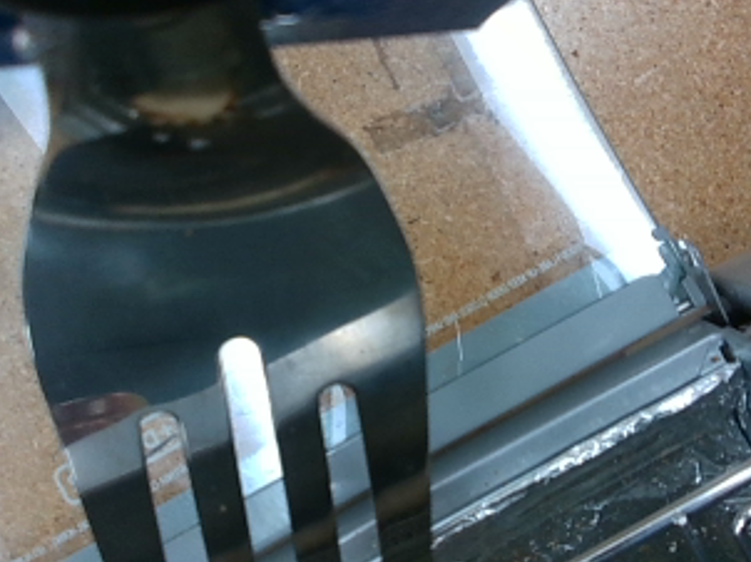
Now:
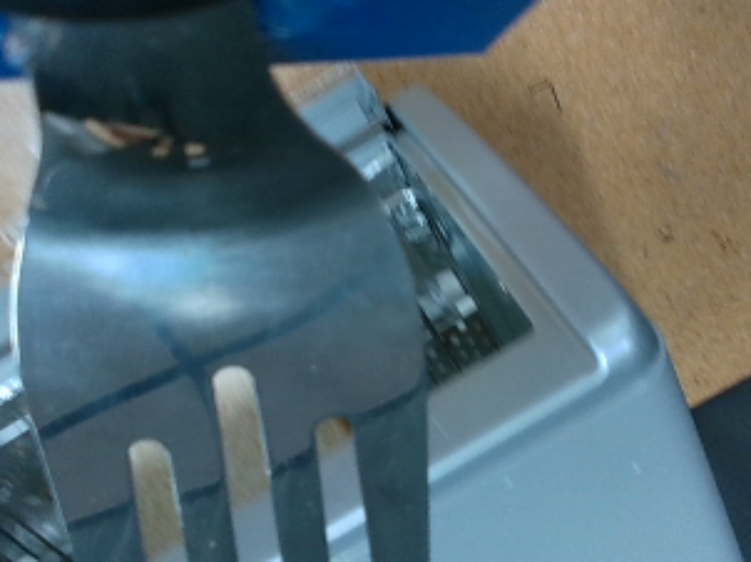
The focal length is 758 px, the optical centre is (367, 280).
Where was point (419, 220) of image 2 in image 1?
out of view
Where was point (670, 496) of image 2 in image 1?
out of view
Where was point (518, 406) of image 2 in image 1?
out of view
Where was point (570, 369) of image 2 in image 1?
out of view
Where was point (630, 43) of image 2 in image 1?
out of view
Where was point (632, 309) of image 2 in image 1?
out of view
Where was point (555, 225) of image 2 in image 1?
out of view
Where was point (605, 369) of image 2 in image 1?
out of view
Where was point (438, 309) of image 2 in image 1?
out of view
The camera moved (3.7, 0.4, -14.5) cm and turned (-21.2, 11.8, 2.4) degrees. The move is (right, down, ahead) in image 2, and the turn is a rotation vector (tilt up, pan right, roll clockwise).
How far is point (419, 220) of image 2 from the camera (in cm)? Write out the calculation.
Match in image 1: out of view, so can't triangulate
Estimated depth ≈ 37.3 cm
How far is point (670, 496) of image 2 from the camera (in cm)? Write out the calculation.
Match in image 1: out of view, so can't triangulate
Estimated depth ≈ 24.4 cm
